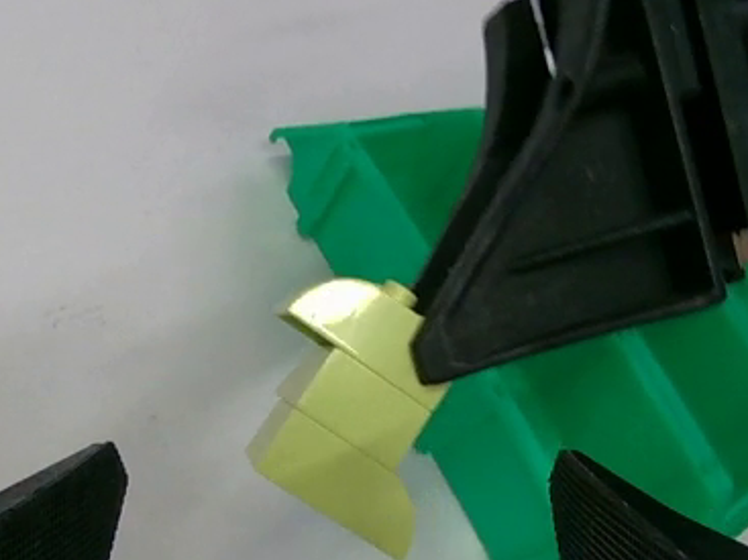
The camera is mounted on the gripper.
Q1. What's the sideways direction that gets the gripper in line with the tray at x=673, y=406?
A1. right

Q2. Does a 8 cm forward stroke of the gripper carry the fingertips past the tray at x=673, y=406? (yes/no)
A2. no

